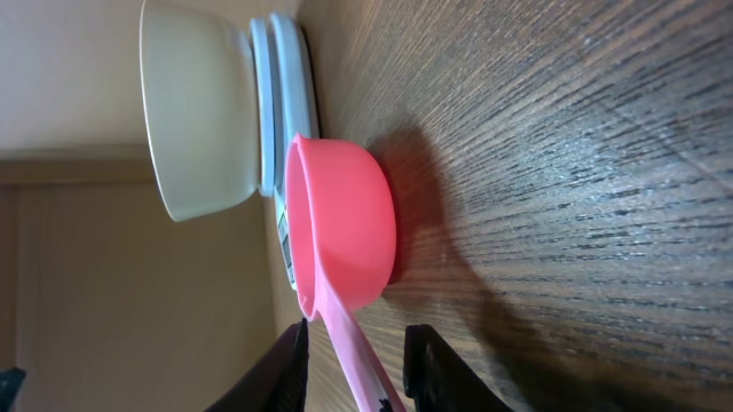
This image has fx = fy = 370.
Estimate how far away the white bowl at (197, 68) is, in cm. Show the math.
True size ≈ 6.6 cm
Edges: (145, 112), (256, 102)
Size in the image = sqrt((256 - 145)^2 + (112 - 102)^2) = 111 px
Distance from the camera = focal length * true size / size in the image = 370 * 6.6 / 111 = 22.0 cm
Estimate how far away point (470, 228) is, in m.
0.095
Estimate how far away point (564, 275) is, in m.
0.068
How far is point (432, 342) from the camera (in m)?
0.081
